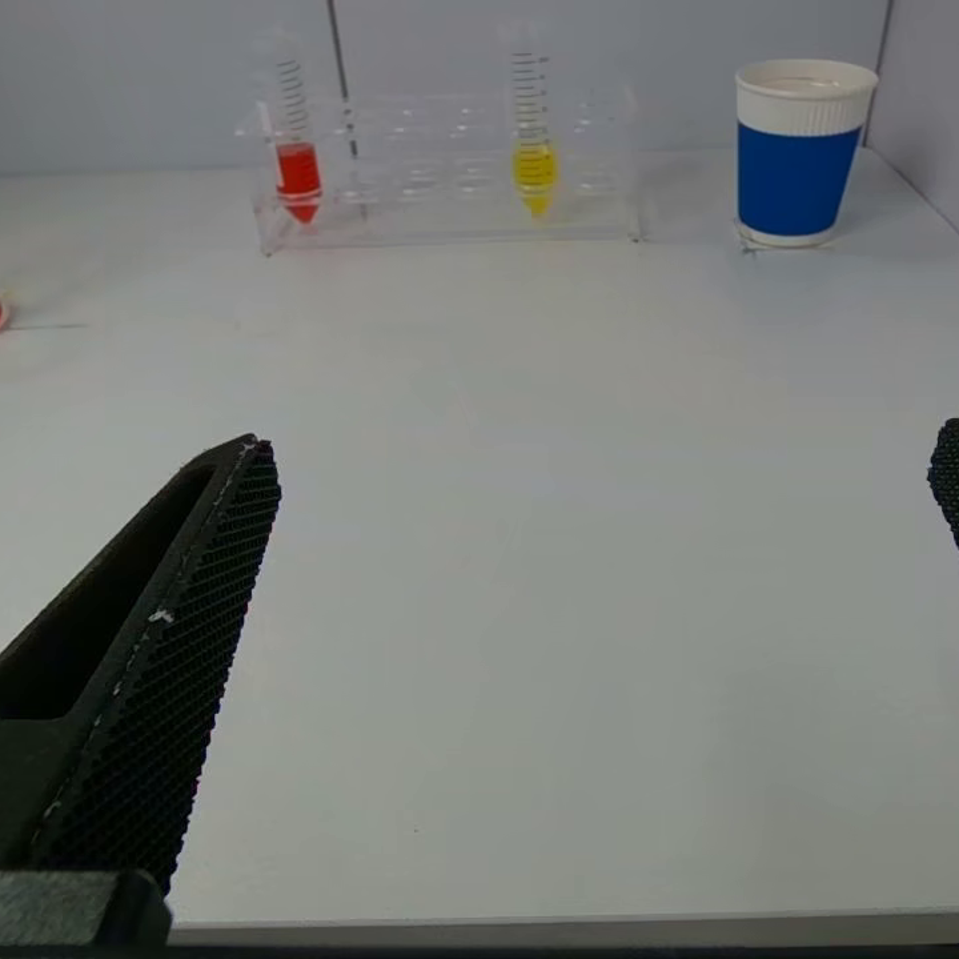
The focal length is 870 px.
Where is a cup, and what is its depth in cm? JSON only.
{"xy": [801, 95], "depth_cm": 45.6}
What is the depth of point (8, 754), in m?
0.073
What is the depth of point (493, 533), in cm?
32.7
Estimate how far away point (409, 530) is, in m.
0.330
